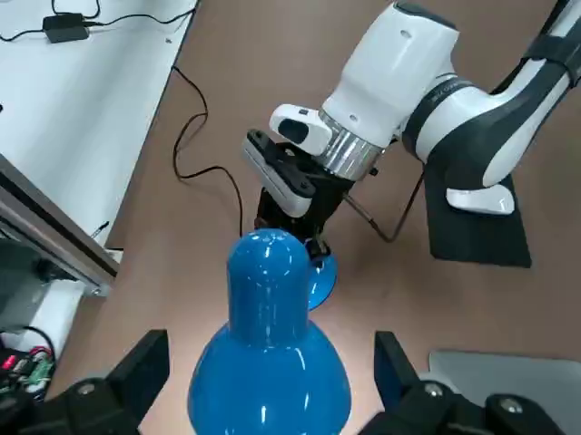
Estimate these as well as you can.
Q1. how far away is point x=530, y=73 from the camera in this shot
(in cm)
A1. 33.2 cm

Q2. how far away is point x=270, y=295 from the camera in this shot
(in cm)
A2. 16.1 cm

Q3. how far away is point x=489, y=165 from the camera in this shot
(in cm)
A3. 35.1 cm

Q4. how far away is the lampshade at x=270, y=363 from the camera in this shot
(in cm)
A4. 16.5 cm

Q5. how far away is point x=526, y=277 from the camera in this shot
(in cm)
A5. 54.2 cm

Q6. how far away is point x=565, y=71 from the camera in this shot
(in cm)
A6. 32.1 cm

